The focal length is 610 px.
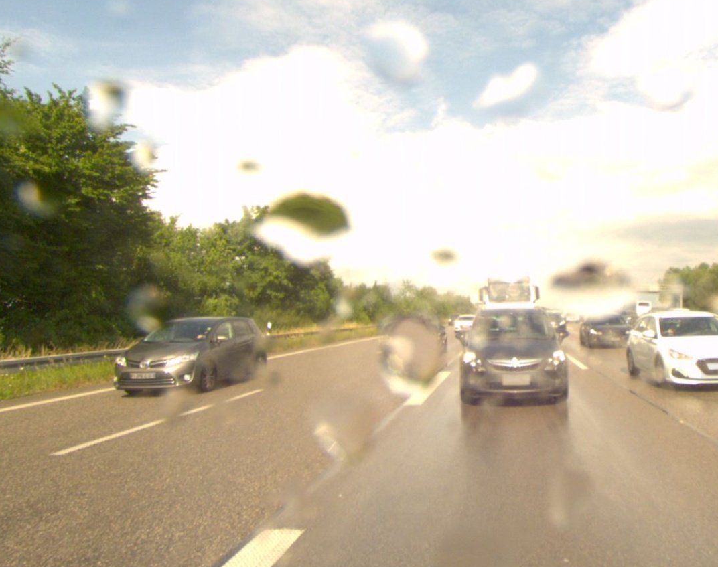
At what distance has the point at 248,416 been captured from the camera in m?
10.5

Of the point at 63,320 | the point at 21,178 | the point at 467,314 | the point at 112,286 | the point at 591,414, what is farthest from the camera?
the point at 467,314

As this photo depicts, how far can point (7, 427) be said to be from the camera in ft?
35.8

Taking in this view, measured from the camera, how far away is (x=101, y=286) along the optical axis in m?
23.9

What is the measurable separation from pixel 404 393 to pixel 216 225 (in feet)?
89.0

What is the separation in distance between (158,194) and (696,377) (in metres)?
19.2

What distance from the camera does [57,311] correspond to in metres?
21.9

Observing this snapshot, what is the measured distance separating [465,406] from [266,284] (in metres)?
30.5

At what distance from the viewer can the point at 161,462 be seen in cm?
749

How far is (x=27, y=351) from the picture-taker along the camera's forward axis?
1972cm

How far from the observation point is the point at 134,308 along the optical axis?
25.9 meters

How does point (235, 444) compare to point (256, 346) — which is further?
point (256, 346)

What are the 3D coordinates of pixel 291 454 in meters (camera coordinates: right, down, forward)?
(-0.73, 2.10, 7.62)

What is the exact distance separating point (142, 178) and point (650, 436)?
18821 millimetres

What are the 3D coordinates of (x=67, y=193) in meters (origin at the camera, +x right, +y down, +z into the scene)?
(-8.55, -2.68, 20.91)

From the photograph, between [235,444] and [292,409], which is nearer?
[235,444]

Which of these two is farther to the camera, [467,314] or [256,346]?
[467,314]

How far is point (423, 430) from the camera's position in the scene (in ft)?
27.8

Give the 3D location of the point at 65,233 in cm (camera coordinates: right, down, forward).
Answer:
(-896, -149, 2164)

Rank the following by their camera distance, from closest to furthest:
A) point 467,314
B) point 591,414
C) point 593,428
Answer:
1. point 593,428
2. point 591,414
3. point 467,314

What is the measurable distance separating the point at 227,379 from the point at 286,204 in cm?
2799

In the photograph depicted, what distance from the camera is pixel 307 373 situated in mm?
18136

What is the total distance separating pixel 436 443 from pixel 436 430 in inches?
41.2
